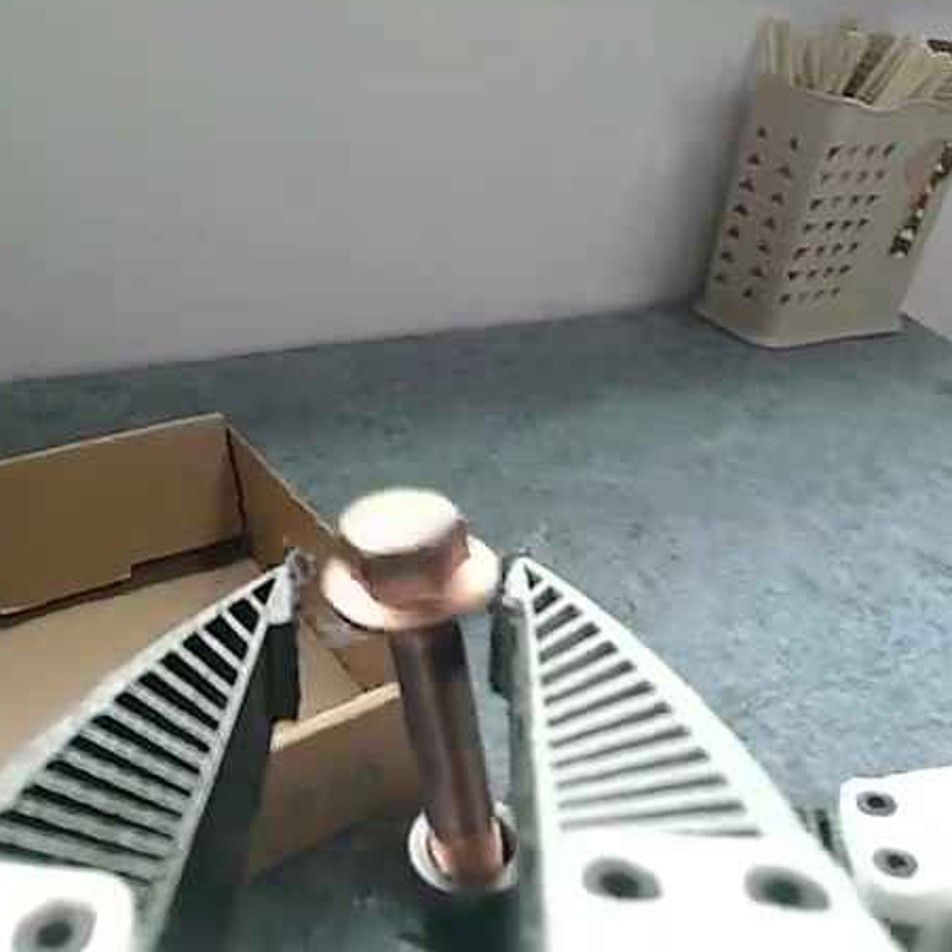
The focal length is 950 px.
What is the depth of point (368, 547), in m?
0.110
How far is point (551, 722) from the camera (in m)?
0.095
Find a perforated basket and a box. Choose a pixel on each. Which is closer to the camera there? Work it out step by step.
Perforated basket: at (836, 195), depth ≈ 58.7 cm
Box: at (11, 530), depth ≈ 33.6 cm
Depths: 33.6 < 58.7
Closer to the camera: box
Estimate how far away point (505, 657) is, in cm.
11.0
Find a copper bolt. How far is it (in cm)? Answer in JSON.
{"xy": [414, 636], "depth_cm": 10.8}
